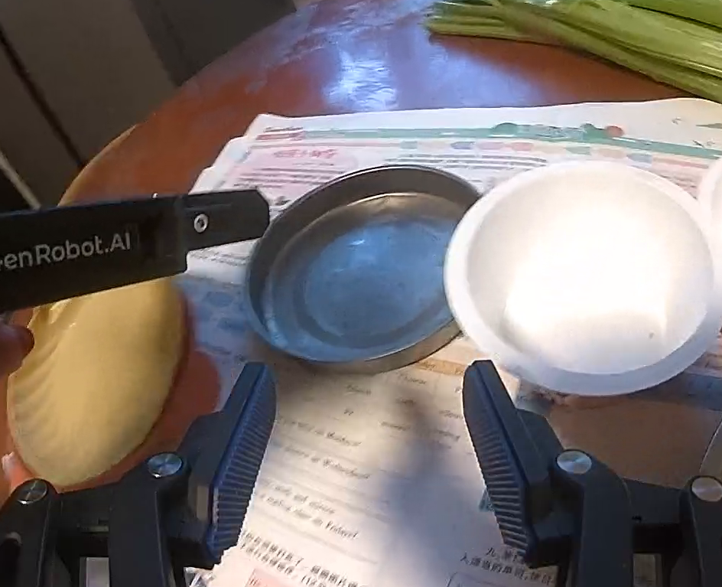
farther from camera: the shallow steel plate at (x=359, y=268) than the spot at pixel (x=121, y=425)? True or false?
true
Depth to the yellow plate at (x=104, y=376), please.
23.7cm
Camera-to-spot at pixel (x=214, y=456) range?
8.5cm
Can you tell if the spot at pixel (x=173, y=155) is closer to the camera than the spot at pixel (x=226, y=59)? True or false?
true
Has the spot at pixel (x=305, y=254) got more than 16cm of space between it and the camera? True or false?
true
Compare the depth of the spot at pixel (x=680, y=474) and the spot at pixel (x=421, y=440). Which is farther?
the spot at pixel (x=421, y=440)
